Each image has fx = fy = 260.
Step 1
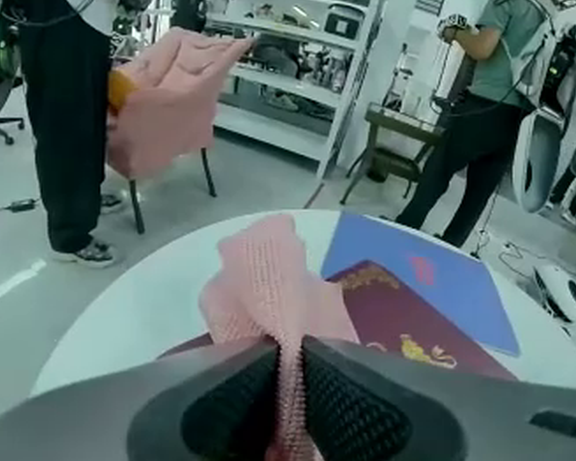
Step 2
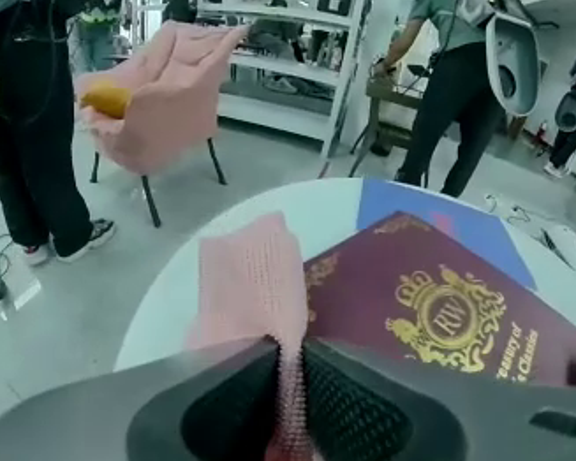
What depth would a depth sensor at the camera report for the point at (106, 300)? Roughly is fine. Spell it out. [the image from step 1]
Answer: Seven inches.
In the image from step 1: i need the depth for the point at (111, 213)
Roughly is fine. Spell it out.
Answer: Forty-six inches.
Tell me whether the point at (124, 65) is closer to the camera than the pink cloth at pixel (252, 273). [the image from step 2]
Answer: No.
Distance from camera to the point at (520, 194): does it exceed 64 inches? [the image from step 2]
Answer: Yes.
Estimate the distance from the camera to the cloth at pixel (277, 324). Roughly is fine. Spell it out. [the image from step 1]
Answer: Four inches.
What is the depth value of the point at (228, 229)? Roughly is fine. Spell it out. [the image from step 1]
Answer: Ten inches.
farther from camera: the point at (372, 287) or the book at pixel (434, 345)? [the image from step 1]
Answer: The point at (372, 287).
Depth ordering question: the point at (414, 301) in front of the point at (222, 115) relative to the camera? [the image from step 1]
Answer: Yes.
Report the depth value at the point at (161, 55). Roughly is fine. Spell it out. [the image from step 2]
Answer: Forty-eight inches.
